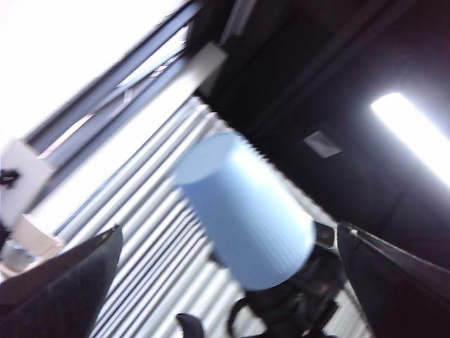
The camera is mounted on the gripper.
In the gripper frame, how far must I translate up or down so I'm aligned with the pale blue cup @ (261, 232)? 5.2 centimeters down
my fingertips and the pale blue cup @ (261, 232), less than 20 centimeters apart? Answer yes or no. Yes
